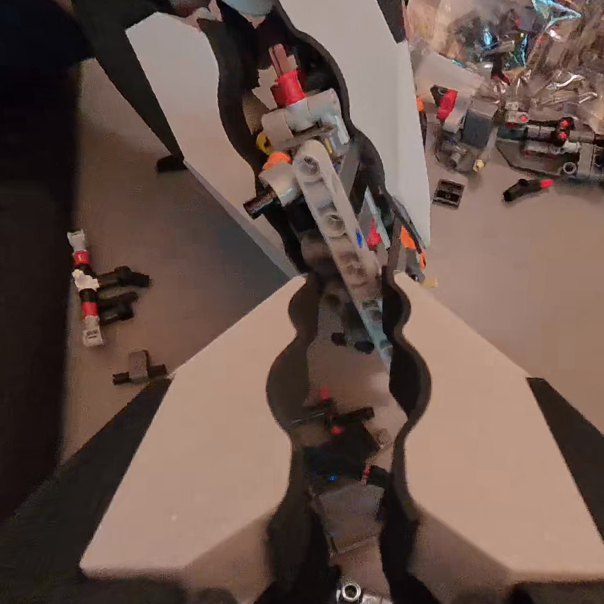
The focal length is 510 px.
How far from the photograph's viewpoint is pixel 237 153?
0.572 feet

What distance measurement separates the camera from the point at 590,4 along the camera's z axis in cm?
33.7

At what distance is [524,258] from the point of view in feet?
0.928

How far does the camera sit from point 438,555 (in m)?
0.067

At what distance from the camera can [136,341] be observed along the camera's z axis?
0.872 feet

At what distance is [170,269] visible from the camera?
0.288 meters

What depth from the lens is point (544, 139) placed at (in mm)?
312

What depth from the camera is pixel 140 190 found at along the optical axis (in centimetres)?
31.9

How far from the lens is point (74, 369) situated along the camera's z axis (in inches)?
10.22
